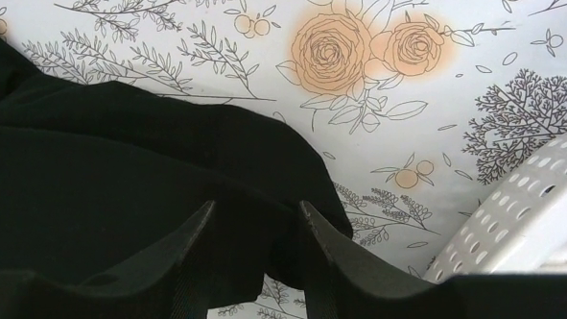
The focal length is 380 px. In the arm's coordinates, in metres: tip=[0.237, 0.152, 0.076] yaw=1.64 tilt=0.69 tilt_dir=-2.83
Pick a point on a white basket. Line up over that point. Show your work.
White basket: pixel (516, 232)
Spot straight below the gripper: (277, 178)
Error right in the picture ≈ 0.086 m
Error up in the picture ≈ 0.004 m
Picture right, in the arm's axes = (cos(yaw), sin(yaw)) = (cos(1.64), sin(1.64)) = (-0.069, 0.998)
Picture up, in the arm's axes = (-sin(yaw), cos(yaw)) = (-0.998, -0.069)
Move = error right · picture right + error up · picture up = 0.086 · (-0.069, 0.998) + 0.004 · (-0.998, -0.069) = (-0.010, 0.086) m
Target = tip + move = (0.237, 0.152) + (-0.010, 0.086) = (0.227, 0.238) m
Length of the move = √((-0.010)² + 0.086²) = 0.087 m
Lined up already (within 0.02 m)? 0.087 ≥ 0.02, so no
